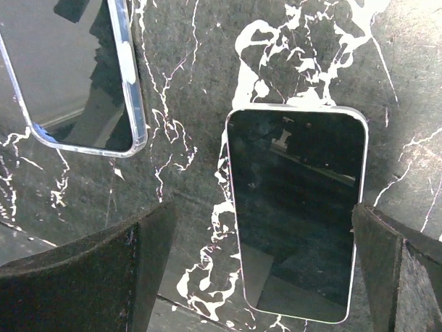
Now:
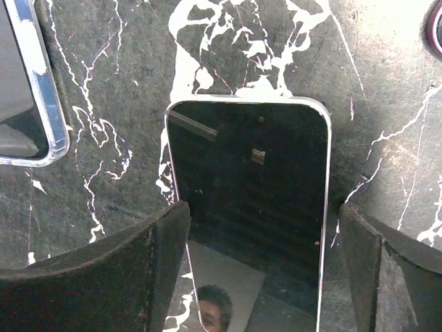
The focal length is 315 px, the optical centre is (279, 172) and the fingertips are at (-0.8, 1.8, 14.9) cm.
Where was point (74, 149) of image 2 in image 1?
[150, 144]
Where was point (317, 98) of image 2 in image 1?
[357, 107]
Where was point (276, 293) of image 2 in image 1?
[313, 273]
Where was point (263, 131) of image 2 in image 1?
[309, 135]
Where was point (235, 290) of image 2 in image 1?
[277, 270]
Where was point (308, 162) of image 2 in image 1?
[347, 162]
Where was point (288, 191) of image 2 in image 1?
[328, 186]
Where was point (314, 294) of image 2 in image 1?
[347, 276]
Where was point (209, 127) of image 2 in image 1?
[263, 131]
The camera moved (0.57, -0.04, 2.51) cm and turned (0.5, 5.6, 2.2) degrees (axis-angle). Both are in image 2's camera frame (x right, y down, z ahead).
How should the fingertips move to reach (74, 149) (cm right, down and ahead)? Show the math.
Same point in image 1: (150, 144)
Lens distortion: small
Without the rotation = (150, 144) rotated by (-0.5, -5.6, -2.2) degrees = (112, 151)
Parallax in x = 112 - 74 = 38 px
Pixels from centre = 112 - 279 = -167 px
Depth = (focal length · move right - pixels from centre · move ahead) / parallax = (315 · 0.57 - (-167) · 2.51) / 38 = (179.55 - (-419.17)) / 38 = 598.72 / 38 = 15.8 cm
Right of the camera = (x - centre x) · depth / focal length = (74 - 279) · 15.8 / 315 = -10.3 cm
Down from the camera = (y - centre y) · depth / focal length = (149 - 172) · 15.8 / 315 = -1.2 cm
Offset = (right, down, depth) - fingertips = (-10.3, -1.2, 15.8) - (-0.8, 1.8, 14.9) = (-9.5, -3.0, 0.9) cm
If I closed now, would that point be between the fingertips? no
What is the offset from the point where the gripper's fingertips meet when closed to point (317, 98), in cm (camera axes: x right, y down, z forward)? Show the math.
Same point in image 1: (357, 107)
Lens distortion: small
Without the rotation = (357, 107) rotated by (-0.5, -5.6, -2.2) degrees = (322, 109)
Parallax in y = 109 - 98 = 11 px
Pixels from centre = 109 - 172 = -63 px
Depth = (focal length · move down - pixels from centre · move ahead) / parallax = (315 · (-0.04) - (-63) · 2.51) / 11 = (-12.6 - (-158.13)) / 11 = 145.53 / 11 = 13.2 cm
Right of the camera = (x - centre x) · depth / focal length = (317 - 279) · 13.2 / 315 = 1.6 cm
Down from the camera = (y - centre y) · depth / focal length = (98 - 172) · 13.2 / 315 = -3.1 cm
Offset = (right, down, depth) - fingertips = (1.6, -3.1, 13.2) - (-0.8, 1.8, 14.9) = (2.4, -4.9, -1.7) cm
If I closed now, would that point be between the fingertips? no
